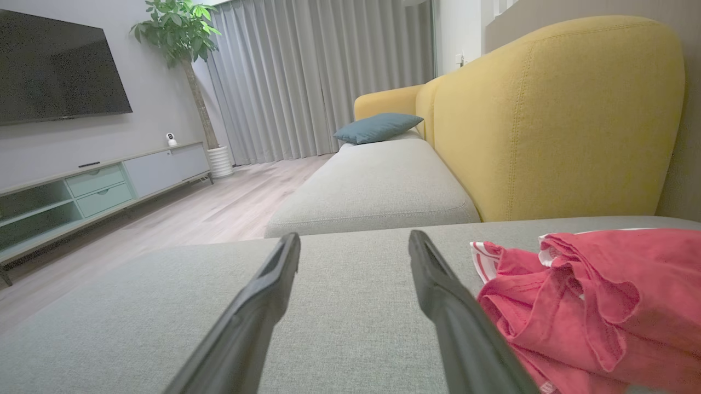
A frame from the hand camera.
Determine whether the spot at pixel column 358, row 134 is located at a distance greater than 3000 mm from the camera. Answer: no
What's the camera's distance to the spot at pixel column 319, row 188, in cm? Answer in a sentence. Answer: From the viewpoint of this photo, the spot at pixel column 319, row 188 is 83.7 cm away.
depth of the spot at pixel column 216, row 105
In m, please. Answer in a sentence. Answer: In camera coordinates, the spot at pixel column 216, row 105 has a depth of 3.827 m.
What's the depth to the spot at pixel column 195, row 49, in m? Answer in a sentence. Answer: The estimated depth of the spot at pixel column 195, row 49 from the camera is 2.900 m.
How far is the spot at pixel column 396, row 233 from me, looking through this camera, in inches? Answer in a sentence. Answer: The estimated depth of the spot at pixel column 396, row 233 from the camera is 17.9 in.
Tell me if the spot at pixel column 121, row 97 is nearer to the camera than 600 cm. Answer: yes
